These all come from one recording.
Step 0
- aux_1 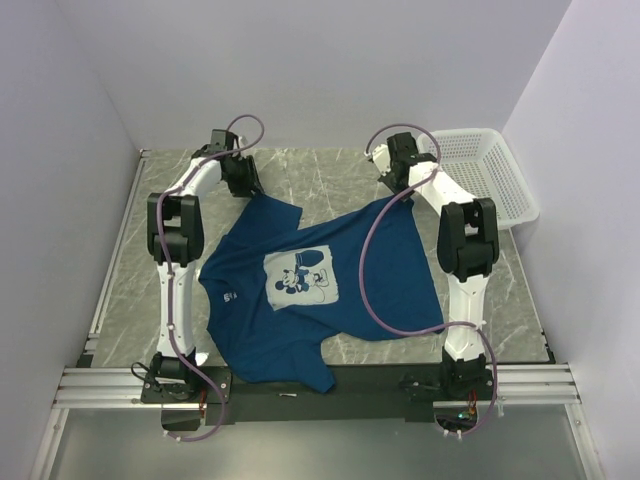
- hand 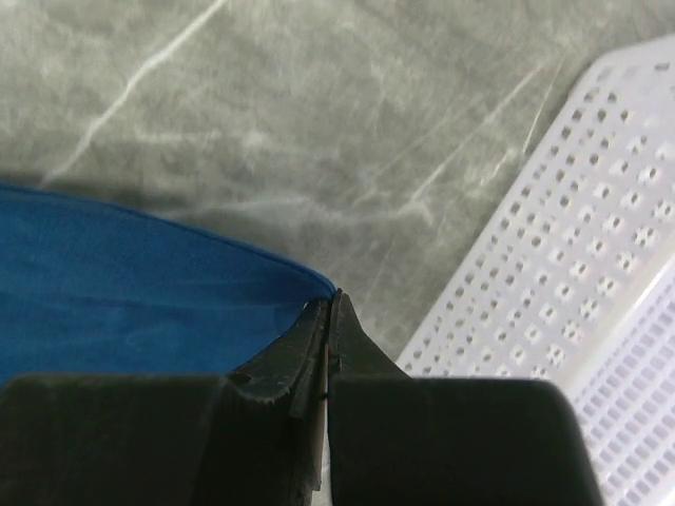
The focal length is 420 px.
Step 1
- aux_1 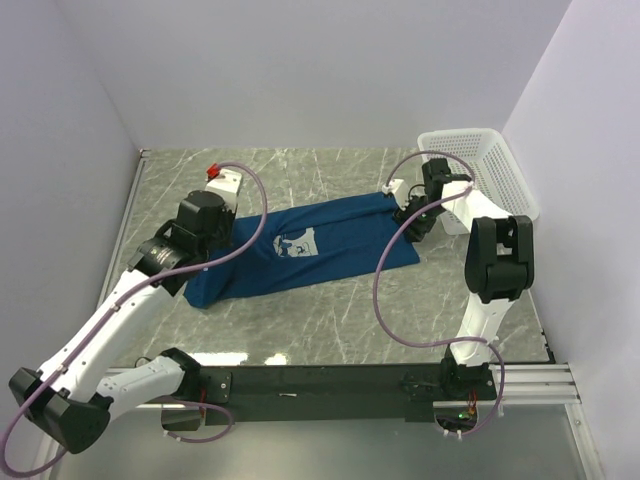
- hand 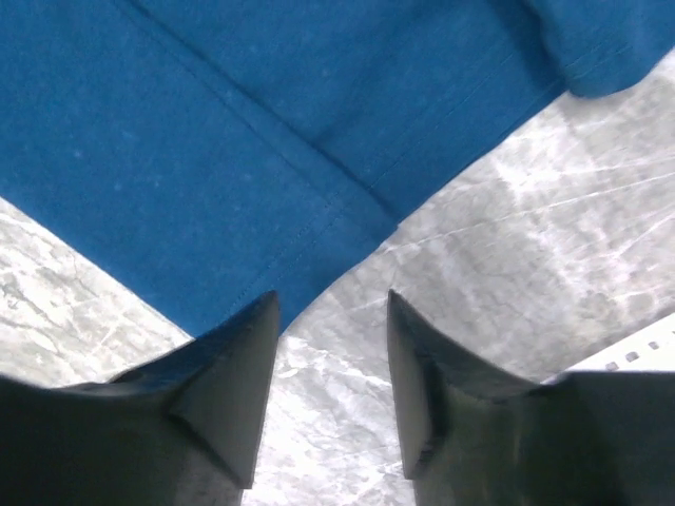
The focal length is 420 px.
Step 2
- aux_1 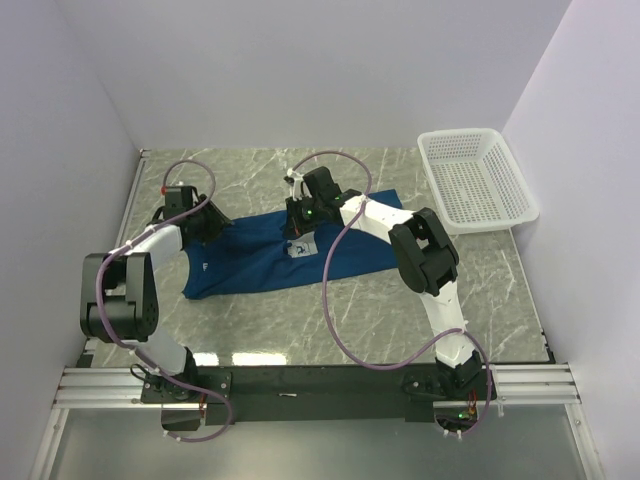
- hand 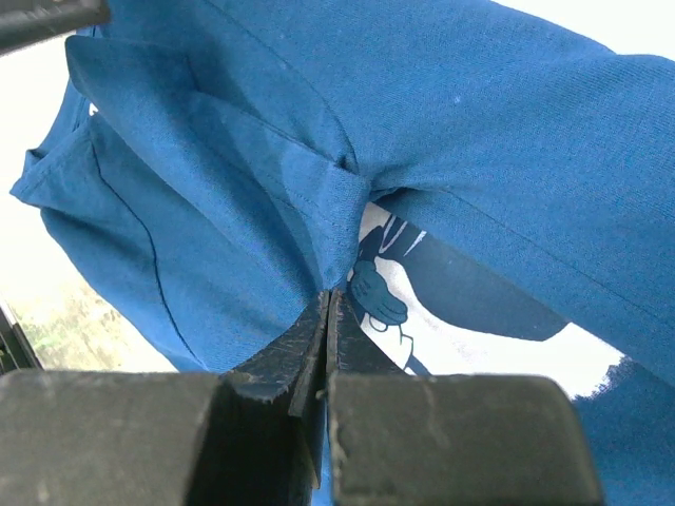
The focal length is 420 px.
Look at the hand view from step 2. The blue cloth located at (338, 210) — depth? 6 in
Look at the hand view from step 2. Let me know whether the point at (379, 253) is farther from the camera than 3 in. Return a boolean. true
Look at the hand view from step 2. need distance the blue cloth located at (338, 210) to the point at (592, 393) 4 in
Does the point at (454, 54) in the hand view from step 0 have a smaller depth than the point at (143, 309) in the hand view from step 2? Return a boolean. true
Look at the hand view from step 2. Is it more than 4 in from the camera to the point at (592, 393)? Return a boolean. true
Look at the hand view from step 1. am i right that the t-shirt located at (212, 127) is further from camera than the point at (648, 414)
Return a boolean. true
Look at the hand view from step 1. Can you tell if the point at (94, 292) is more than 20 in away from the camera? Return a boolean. false
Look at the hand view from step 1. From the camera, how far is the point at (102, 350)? 8 in
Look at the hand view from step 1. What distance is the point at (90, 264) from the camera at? 7 in
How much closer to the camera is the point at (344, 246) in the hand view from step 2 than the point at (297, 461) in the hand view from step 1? 3 in
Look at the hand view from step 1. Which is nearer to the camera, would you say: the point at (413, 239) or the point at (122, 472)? the point at (122, 472)
